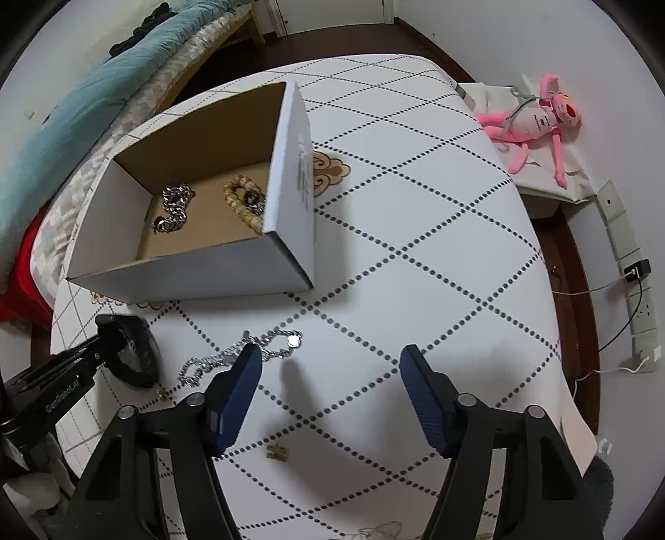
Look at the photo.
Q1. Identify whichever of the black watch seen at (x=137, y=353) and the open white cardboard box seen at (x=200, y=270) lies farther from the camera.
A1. The black watch

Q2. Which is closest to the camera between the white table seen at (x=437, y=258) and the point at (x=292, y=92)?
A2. The point at (x=292, y=92)

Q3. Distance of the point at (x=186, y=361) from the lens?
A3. 15.4 cm

